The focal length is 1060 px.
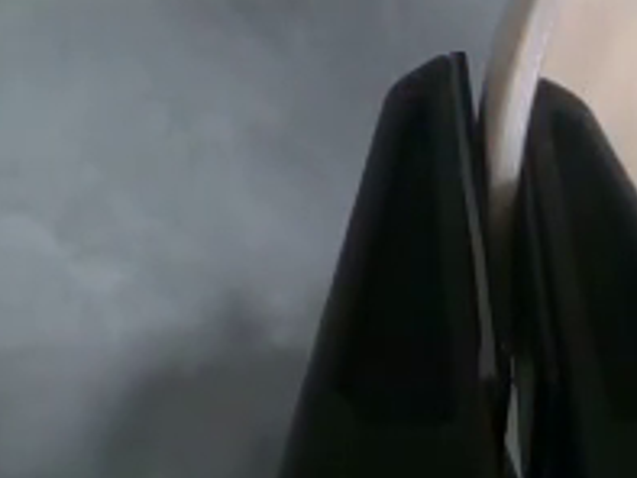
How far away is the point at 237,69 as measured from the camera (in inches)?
30.68

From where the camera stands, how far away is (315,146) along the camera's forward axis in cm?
78.9

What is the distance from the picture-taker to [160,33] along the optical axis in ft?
2.527

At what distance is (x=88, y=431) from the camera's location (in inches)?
29.92

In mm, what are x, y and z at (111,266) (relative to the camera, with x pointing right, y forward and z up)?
(-144, 763, -18)

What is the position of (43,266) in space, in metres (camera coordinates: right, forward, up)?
(-0.189, 0.755, -0.018)

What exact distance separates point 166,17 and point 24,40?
0.100 m

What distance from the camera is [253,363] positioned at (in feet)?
2.554

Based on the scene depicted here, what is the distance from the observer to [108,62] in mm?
763

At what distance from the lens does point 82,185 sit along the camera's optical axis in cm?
76.0

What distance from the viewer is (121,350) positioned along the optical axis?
764 millimetres

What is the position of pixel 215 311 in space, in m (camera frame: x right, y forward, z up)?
(-0.073, 0.774, -0.051)

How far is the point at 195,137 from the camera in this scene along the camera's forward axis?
2.538 ft

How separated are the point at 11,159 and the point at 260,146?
0.570 feet
